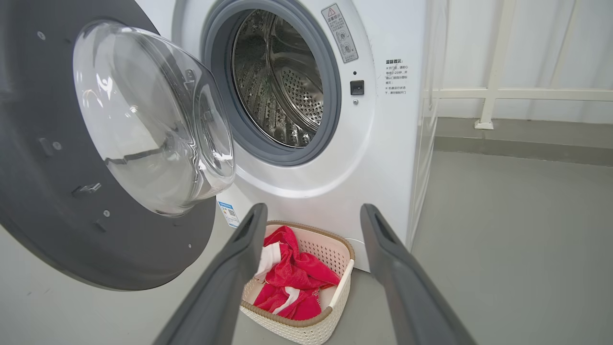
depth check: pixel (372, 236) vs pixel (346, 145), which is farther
pixel (346, 145)
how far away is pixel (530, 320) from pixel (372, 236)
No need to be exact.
66 cm
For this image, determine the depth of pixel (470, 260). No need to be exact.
63 cm
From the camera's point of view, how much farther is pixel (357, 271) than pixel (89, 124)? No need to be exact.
42 cm
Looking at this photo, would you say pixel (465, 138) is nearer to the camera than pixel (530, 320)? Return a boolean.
false
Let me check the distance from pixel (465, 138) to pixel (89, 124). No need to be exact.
126 cm
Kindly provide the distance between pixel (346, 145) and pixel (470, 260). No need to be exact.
49 cm
